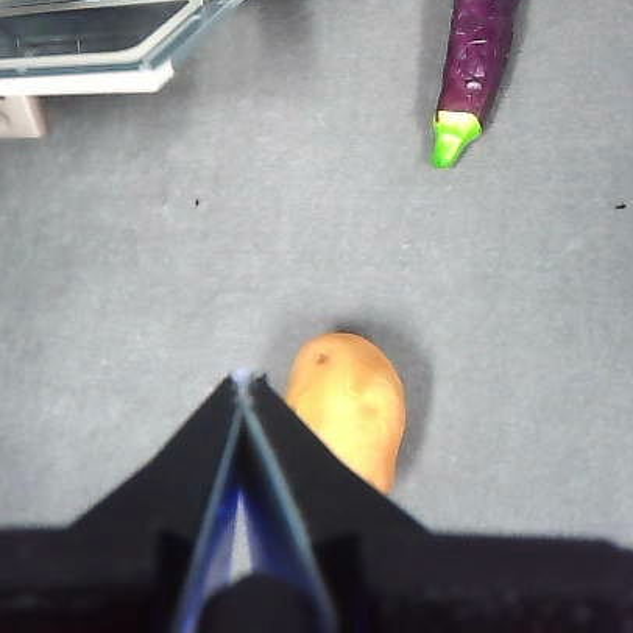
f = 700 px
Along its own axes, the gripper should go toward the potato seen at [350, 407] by 2.0 in to the right and 4.8 in down.
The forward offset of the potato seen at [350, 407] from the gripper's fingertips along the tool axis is 7.1 in.
